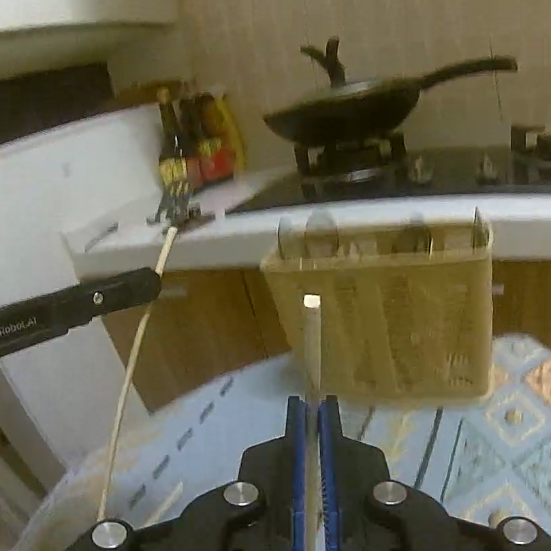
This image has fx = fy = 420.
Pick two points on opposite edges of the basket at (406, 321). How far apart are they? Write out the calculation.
True size ≈ 15.4 cm
Edge pixels: (374, 228), (389, 401)
Size in the image = sqrt((389 - 374)^2 + (401 - 228)^2) = 174 px
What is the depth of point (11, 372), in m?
0.616
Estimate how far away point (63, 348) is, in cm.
72.9
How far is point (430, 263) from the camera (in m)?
0.284
